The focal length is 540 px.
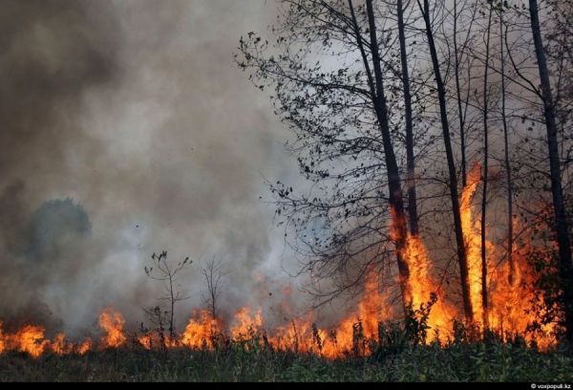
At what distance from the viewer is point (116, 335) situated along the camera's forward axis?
1858 centimetres

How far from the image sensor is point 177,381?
6977 mm

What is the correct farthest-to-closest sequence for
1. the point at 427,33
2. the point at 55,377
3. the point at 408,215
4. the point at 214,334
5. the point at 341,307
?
the point at 341,307
the point at 408,215
the point at 427,33
the point at 214,334
the point at 55,377

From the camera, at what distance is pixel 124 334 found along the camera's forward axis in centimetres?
1853

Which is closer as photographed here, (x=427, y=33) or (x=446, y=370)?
(x=446, y=370)

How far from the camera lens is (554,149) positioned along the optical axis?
11.3 metres

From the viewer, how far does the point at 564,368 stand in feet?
23.4

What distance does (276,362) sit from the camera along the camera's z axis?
27.6ft

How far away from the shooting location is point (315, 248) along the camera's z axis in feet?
45.0

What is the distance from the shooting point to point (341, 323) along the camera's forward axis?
620 inches

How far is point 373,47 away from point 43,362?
445 inches

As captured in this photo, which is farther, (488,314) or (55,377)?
(488,314)

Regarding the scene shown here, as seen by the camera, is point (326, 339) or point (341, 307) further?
point (341, 307)

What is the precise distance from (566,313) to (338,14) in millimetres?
9336

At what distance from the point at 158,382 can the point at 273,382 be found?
148 cm

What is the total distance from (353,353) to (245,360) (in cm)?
308

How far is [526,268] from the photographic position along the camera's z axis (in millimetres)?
15508

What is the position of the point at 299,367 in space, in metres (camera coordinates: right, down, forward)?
(0.17, 2.30, 7.22)

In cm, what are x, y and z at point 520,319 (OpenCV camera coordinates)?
(609, 323, 1406)

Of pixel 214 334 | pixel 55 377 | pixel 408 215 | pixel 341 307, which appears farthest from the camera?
pixel 341 307

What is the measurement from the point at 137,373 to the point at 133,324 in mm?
19838

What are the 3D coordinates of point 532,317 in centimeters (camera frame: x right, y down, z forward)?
(675, 337, 1487)

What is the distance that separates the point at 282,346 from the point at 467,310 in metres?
5.77
